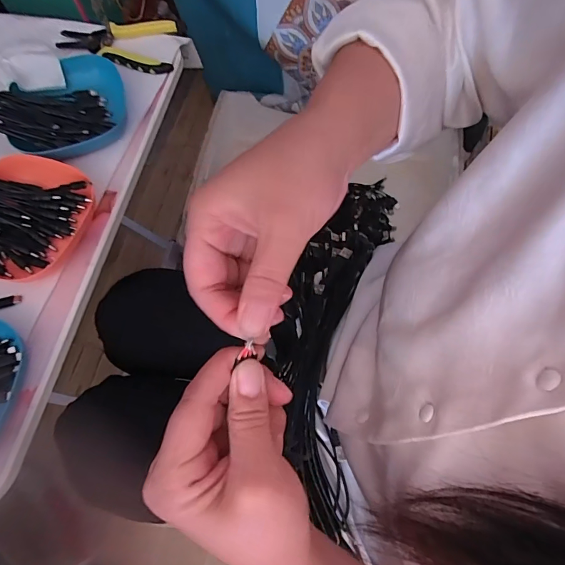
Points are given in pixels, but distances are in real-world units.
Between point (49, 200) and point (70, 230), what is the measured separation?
0.127 feet

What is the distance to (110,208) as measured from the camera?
445 mm

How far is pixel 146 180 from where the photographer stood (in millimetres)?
1019

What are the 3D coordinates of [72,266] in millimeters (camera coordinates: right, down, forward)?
(-217, -17, 414)

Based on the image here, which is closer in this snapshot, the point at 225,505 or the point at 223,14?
the point at 225,505

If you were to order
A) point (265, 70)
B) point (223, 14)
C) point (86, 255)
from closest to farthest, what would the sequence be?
point (86, 255)
point (223, 14)
point (265, 70)

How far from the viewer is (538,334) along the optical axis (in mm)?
192

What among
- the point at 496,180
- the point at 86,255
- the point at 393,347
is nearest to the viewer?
the point at 496,180

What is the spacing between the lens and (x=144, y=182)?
1.017m

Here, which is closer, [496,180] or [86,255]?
[496,180]

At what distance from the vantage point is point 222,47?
2.799 ft

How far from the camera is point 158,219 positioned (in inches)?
41.68

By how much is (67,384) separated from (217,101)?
74.8 cm

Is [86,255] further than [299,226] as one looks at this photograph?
Yes

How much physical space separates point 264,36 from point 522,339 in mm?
780

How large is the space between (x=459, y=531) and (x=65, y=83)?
598 mm

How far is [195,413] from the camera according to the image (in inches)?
7.50

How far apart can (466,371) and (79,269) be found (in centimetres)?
37.2

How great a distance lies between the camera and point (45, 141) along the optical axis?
453mm

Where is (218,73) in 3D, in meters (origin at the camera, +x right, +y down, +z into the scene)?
(-0.146, -0.480, 0.919)

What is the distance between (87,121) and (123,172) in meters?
0.078

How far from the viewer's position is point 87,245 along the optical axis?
1.402ft

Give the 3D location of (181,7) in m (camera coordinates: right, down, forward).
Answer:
(-0.198, -0.541, 0.787)
